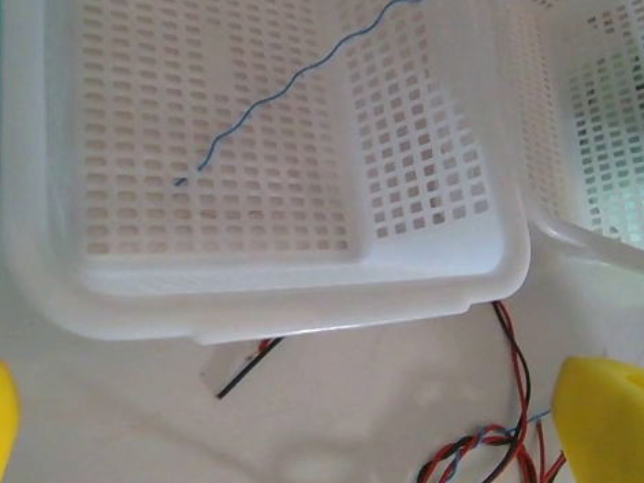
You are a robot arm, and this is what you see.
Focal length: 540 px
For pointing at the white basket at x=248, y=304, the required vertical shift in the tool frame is down.
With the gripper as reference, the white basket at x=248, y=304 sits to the left.
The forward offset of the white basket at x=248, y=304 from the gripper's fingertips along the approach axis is 4 inches.
